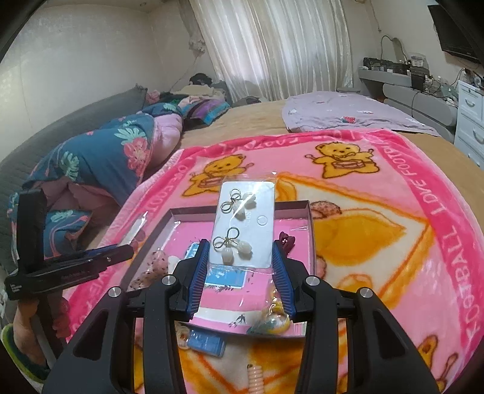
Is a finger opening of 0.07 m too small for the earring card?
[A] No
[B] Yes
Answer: [A]
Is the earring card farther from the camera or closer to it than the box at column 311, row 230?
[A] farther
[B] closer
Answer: [B]
